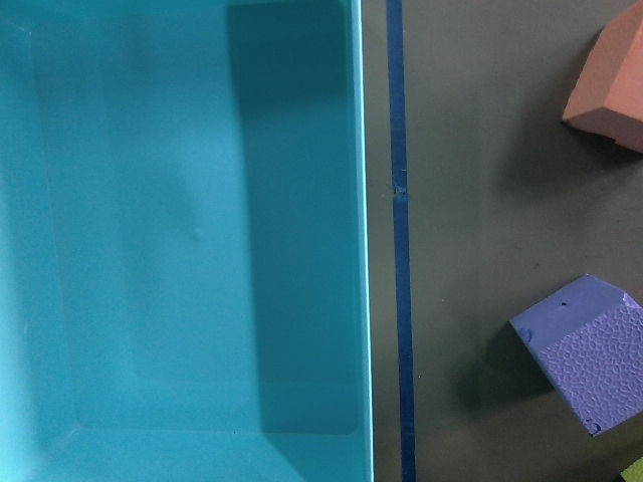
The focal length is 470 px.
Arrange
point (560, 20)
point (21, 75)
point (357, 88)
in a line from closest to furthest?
1. point (357, 88)
2. point (560, 20)
3. point (21, 75)

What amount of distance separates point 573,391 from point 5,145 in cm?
38.9

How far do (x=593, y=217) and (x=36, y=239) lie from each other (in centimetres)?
38.2

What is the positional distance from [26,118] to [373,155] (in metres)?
0.242

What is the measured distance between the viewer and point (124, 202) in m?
0.335

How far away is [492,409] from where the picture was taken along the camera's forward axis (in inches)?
12.95

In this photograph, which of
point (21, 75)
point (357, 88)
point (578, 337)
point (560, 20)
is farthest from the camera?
point (21, 75)

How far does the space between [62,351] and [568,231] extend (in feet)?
1.226

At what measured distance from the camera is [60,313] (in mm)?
353

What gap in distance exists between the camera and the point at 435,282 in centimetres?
32.0

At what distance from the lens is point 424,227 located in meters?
0.315

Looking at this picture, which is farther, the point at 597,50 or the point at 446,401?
the point at 446,401

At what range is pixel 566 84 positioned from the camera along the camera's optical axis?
0.292 m

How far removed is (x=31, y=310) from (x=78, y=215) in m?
0.076

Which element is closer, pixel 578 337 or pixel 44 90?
pixel 578 337

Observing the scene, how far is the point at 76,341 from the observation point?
0.356m

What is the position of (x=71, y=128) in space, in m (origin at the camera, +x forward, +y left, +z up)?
(0.331, 0.178, 0.082)

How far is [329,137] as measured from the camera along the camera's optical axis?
31.3cm

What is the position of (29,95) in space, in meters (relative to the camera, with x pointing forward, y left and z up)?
(0.327, 0.205, 0.104)

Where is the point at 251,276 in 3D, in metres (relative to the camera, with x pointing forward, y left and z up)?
(0.333, 0.050, -0.023)

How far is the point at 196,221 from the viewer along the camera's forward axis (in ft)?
1.088

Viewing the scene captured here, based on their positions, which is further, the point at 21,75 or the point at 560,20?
the point at 21,75

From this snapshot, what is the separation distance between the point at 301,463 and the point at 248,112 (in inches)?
9.59
